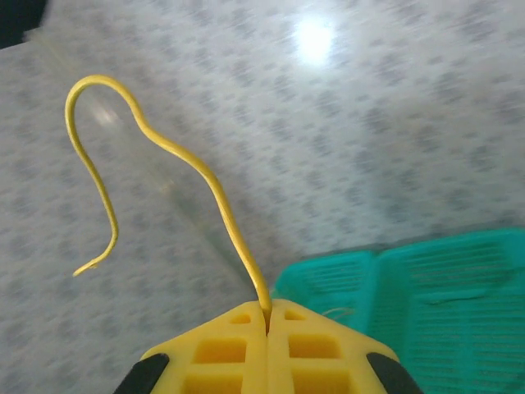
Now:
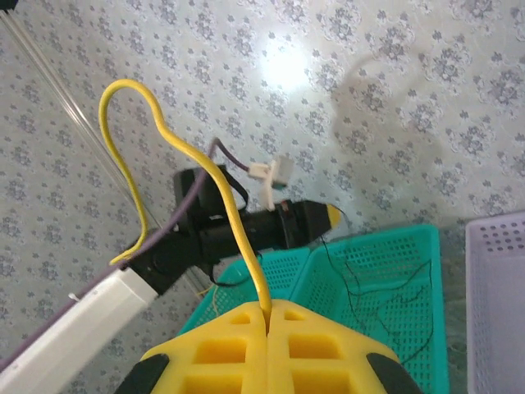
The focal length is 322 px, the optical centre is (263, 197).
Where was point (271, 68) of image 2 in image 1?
[321, 64]
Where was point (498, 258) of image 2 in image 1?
out of view
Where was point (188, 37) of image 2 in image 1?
[224, 38]
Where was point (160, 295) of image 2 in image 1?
moved
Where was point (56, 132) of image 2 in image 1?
[98, 148]
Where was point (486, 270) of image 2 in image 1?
out of view
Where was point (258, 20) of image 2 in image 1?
[304, 11]
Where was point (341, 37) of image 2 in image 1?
[407, 21]
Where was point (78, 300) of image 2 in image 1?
moved
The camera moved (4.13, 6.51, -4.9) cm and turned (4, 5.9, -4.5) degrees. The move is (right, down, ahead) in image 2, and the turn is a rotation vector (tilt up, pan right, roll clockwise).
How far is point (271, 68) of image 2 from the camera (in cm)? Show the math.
Match in image 1: (321, 64)
Lens distortion: small
Without the rotation = (321, 64) rotated by (-4, -5.9, 4.5) degrees = (295, 95)
Disparity in y = 95 − 68 = 27 px
Pixels from centre = 95 − 197 = -102 px
Depth = (focal length × move down − pixels from centre × move ahead) / disparity = (322 × 6.51 − (-102) × (-4.9)) / 27 = (2096.22 − 499.8) / 27 = 1596.42 / 27 = 59.1 cm
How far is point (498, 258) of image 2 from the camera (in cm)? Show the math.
Match in image 1: out of view, so can't triangulate
Estimated depth ≈ 56.5 cm
